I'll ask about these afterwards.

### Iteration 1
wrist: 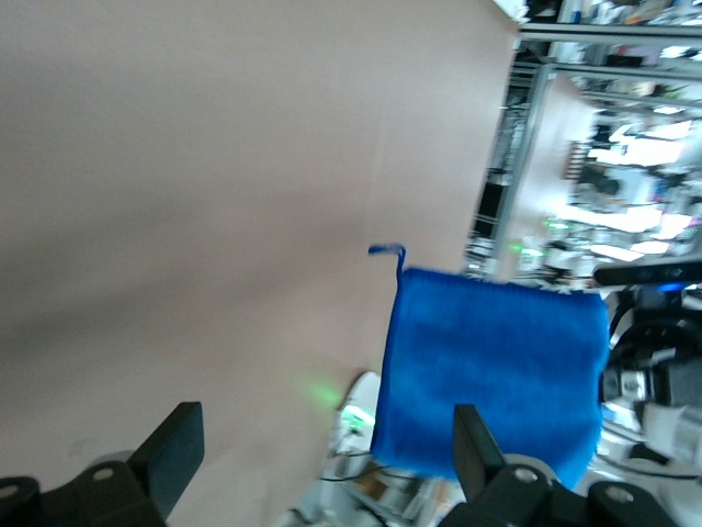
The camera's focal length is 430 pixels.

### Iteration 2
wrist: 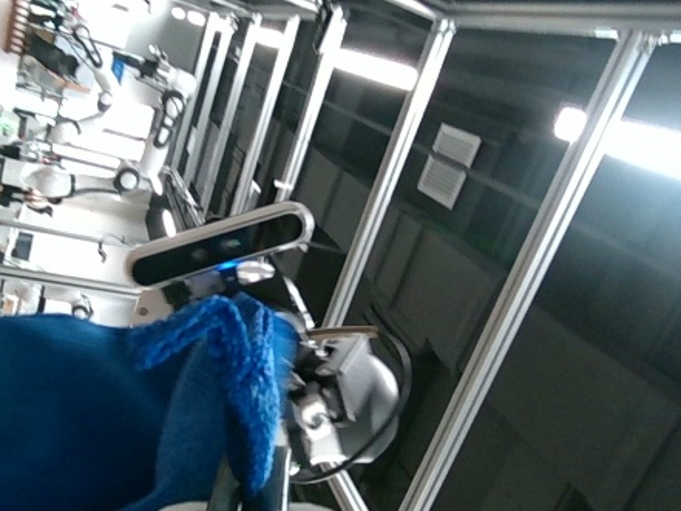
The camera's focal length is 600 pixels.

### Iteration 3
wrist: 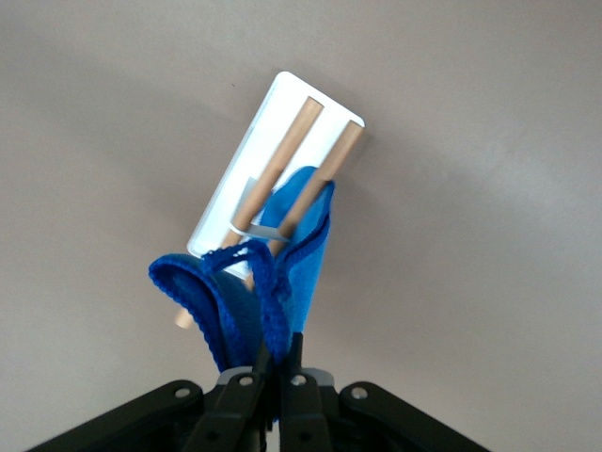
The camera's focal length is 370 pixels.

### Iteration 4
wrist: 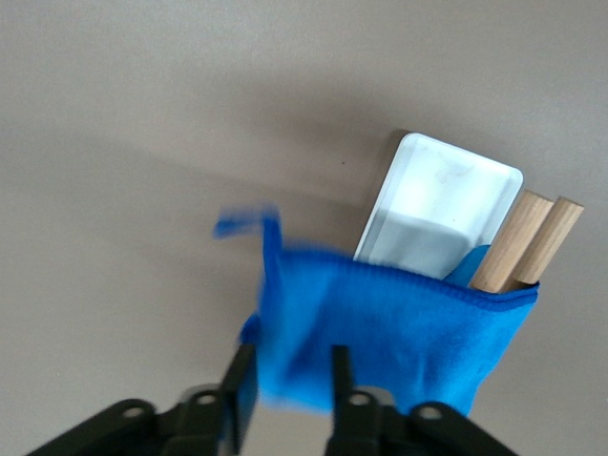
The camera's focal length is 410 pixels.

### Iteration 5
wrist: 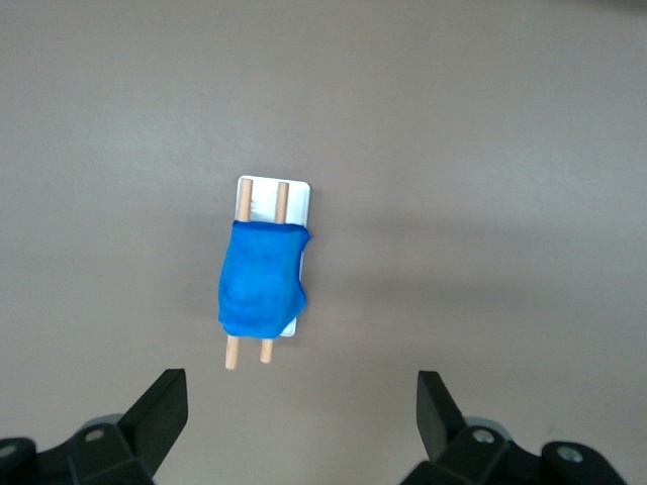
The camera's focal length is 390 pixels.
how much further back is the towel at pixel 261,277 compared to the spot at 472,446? 38.7 cm
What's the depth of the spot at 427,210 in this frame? 59.9 cm
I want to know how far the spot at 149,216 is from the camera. 59.7 cm
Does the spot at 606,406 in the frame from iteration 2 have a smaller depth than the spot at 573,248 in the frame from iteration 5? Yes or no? No
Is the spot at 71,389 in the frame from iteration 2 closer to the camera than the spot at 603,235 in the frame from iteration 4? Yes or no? Yes
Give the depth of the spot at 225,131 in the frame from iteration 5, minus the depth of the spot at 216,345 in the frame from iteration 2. 43.4 cm
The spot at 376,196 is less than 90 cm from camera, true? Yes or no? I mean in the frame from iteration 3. Yes
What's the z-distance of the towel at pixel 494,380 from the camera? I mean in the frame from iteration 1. 24.5 cm
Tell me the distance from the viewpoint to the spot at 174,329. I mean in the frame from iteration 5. 62.3 cm
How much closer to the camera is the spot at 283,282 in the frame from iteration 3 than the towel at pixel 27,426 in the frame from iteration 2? 2.5 cm
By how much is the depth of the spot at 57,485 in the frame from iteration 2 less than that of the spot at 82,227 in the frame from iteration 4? 16.7 cm
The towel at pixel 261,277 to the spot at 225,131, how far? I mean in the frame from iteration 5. 23.8 cm
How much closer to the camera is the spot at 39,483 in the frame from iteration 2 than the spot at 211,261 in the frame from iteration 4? 18.3 cm
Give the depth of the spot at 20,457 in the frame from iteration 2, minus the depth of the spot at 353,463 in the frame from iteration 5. -49.0 cm
